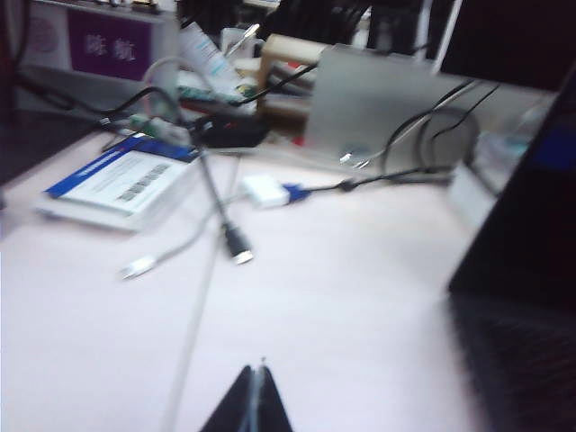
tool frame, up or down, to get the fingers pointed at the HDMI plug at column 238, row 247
down
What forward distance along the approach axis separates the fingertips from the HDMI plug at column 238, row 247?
26.4 cm
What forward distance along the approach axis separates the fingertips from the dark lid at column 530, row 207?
23.6 cm
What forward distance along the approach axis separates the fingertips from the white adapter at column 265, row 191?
38.4 cm
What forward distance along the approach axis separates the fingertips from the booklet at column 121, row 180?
33.8 cm
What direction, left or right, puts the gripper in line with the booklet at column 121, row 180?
left
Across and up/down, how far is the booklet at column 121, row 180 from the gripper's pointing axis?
left 18.1 cm, then down 10.0 cm
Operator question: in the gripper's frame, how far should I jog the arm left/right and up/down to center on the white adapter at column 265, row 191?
left 3.1 cm, then down 13.3 cm
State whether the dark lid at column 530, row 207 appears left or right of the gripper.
right
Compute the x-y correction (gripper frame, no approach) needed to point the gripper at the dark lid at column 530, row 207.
right 20.0 cm, then down 7.7 cm
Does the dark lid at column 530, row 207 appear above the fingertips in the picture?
yes
